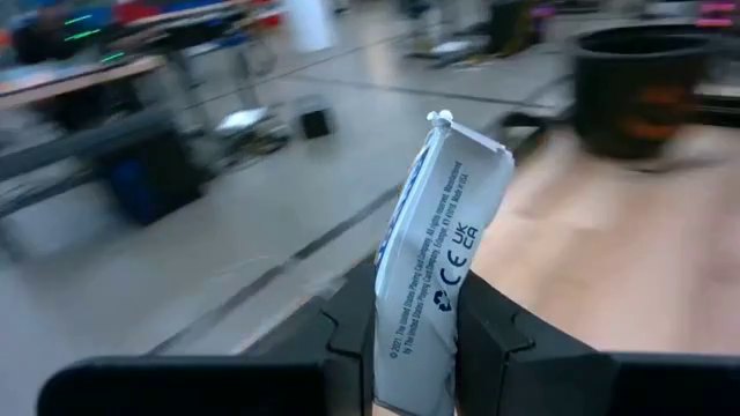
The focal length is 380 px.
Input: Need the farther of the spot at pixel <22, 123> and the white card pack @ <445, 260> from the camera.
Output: The spot at pixel <22, 123>.
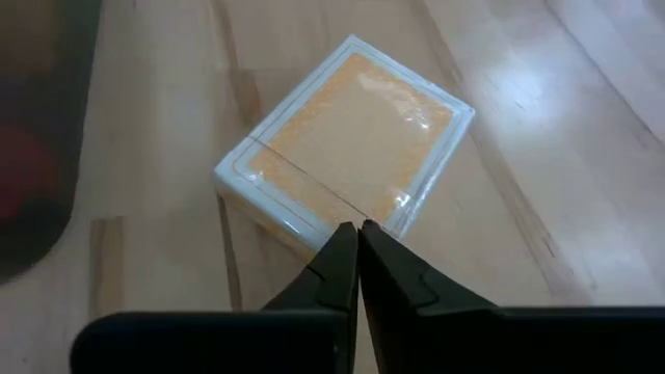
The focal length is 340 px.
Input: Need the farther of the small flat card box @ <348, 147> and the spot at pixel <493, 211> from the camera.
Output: The spot at pixel <493, 211>.
